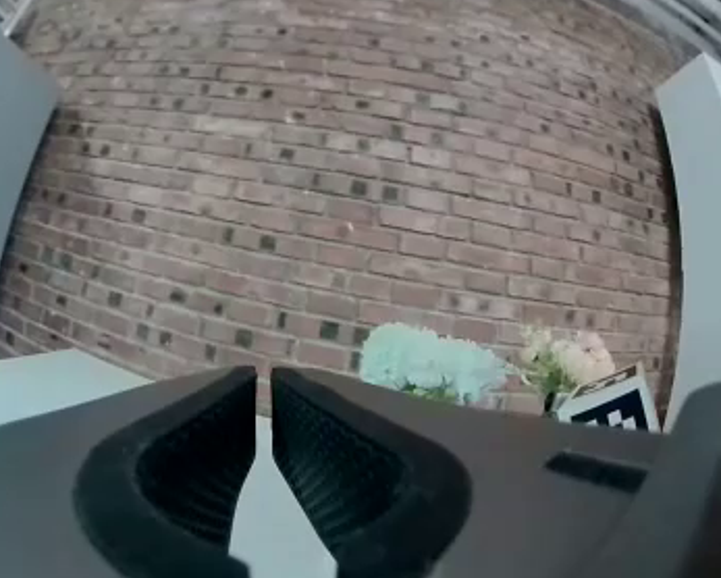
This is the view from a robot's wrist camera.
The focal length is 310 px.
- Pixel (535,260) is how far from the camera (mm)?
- 842 millimetres
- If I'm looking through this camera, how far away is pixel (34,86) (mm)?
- 424 millimetres
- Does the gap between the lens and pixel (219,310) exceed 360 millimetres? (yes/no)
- yes
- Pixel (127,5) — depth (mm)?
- 612 millimetres
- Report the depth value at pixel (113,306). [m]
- 0.643 metres
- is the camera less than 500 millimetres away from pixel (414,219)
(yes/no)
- no
